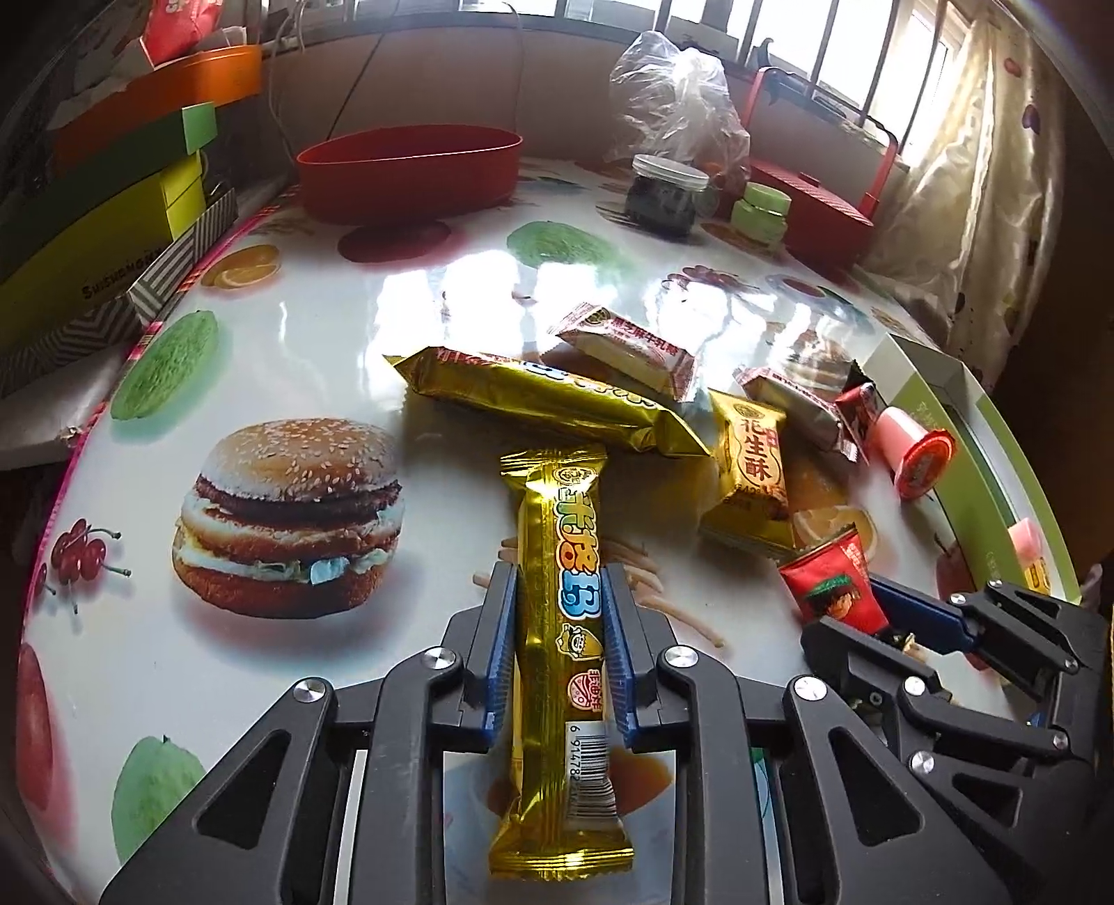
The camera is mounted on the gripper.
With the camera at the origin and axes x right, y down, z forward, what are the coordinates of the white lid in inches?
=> (3.5, -10.0, 11.4)
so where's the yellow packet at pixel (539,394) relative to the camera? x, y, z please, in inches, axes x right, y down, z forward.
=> (-0.2, -1.0, 5.8)
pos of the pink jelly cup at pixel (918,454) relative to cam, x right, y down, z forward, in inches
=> (7.2, -0.3, 6.2)
